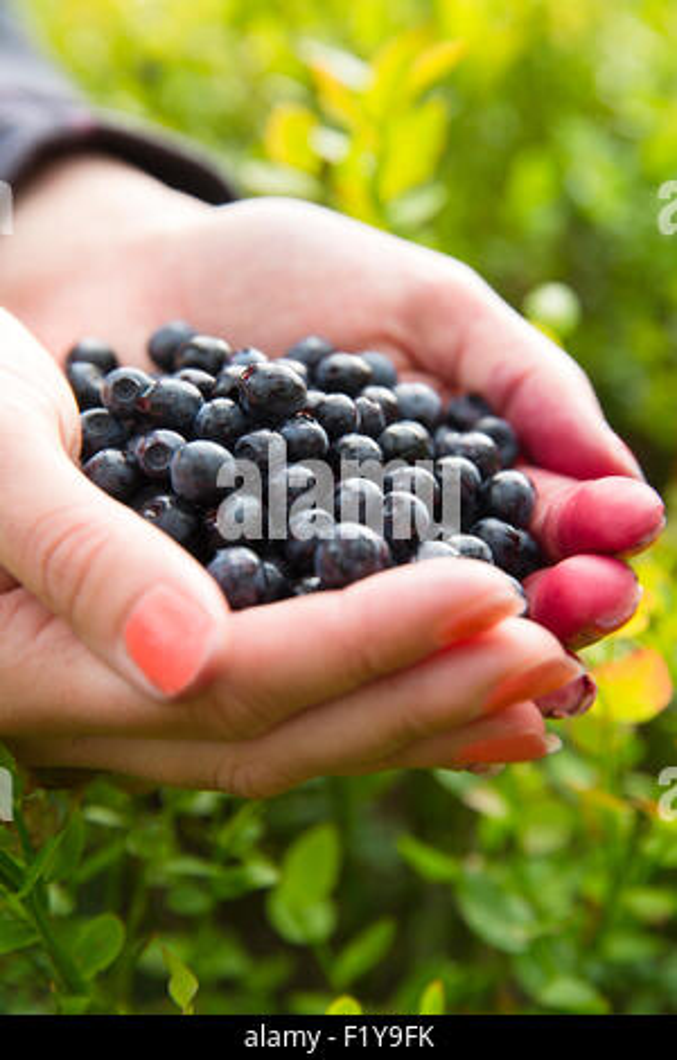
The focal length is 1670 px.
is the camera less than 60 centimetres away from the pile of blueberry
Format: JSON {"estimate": true}
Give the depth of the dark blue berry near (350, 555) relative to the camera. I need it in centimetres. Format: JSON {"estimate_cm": 23.1}
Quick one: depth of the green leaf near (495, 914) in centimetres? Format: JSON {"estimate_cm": 27.5}
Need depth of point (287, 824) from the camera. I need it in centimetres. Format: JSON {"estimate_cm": 34.0}
